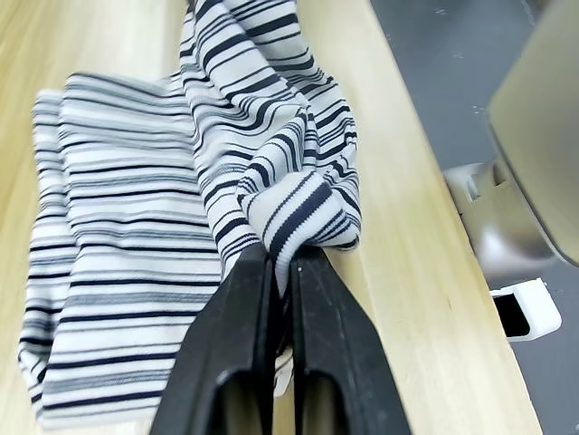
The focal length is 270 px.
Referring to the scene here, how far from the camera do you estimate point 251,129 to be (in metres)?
0.165

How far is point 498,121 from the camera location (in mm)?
184

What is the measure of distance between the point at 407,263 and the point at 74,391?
0.200 m

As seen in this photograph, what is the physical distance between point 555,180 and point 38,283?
0.922 ft

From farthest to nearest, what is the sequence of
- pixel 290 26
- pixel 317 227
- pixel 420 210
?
pixel 420 210 → pixel 290 26 → pixel 317 227

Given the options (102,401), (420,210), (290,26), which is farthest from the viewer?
(420,210)

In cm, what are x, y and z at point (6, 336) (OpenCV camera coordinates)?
(-14.1, 5.1, 13.2)

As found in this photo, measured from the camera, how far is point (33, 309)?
5.11 inches

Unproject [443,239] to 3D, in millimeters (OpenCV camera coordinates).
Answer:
(118, 5, 215)

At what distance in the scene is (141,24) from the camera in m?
0.247

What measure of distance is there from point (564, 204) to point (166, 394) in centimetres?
20.8

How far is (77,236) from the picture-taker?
0.468 ft

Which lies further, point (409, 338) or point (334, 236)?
point (409, 338)

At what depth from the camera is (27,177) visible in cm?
16.8

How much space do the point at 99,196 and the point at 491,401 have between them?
0.864ft

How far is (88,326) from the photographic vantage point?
0.125 meters

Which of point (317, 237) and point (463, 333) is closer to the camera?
point (317, 237)

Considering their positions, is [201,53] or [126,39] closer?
[201,53]

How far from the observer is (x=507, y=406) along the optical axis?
171mm

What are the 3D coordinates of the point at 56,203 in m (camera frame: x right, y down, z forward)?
(-0.130, -0.016, 0.151)

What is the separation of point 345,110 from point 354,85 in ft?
0.368

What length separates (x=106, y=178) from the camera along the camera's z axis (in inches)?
6.17

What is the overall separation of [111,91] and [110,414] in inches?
7.32
